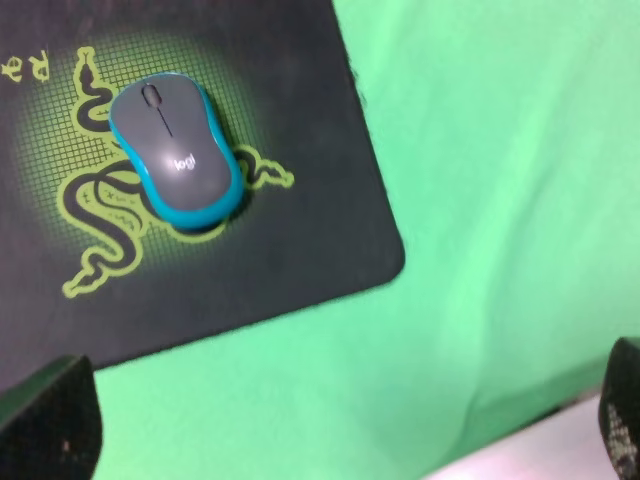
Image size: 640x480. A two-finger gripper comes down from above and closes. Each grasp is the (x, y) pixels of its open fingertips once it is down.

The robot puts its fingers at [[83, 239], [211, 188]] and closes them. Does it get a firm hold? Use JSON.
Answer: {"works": false, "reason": "finger_hits_object"}

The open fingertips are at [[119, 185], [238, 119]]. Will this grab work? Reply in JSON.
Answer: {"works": true}

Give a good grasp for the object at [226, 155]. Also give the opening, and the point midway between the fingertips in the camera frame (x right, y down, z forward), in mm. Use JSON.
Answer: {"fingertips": [[118, 181], [239, 126]], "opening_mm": 76, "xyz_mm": [-84, -52, 352]}

